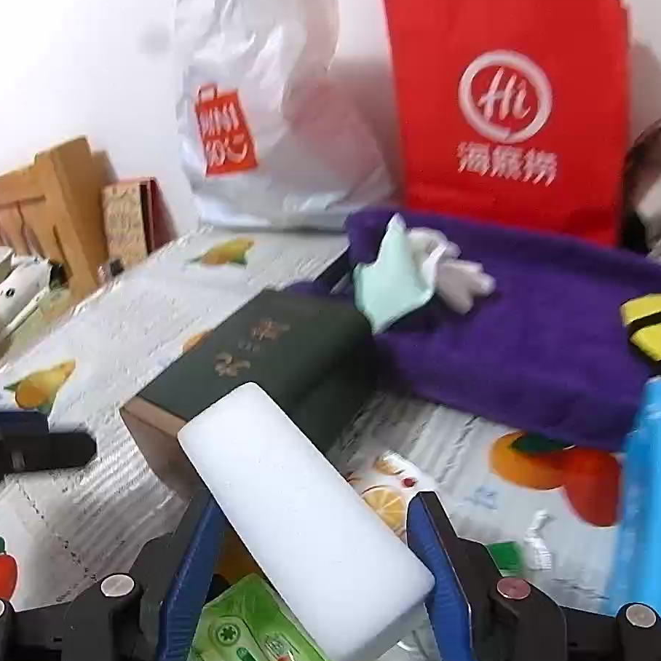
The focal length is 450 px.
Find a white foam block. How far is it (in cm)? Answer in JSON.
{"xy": [349, 579], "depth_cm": 9.4}
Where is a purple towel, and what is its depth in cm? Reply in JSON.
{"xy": [543, 359], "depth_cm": 27.6}
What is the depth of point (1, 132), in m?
0.96
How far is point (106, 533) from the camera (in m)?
0.22
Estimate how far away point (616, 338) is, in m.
0.28
